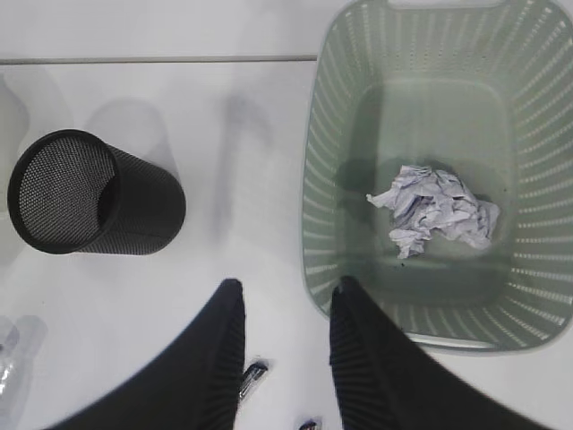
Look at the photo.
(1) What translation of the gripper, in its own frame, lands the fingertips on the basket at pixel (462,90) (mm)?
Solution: right 143 mm, up 8 mm, forward 244 mm
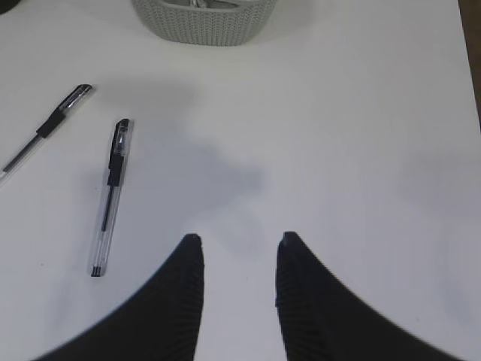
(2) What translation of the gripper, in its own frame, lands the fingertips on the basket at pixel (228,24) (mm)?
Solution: left 4 mm, up 51 mm, forward 272 mm
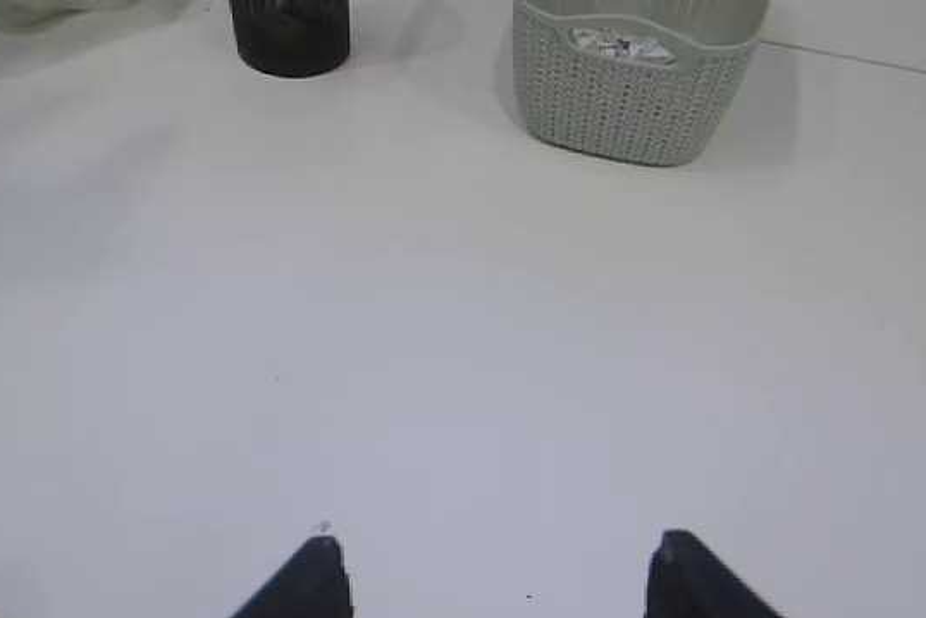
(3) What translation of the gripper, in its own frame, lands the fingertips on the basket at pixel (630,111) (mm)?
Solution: right 91 mm, up 9 mm, forward 433 mm
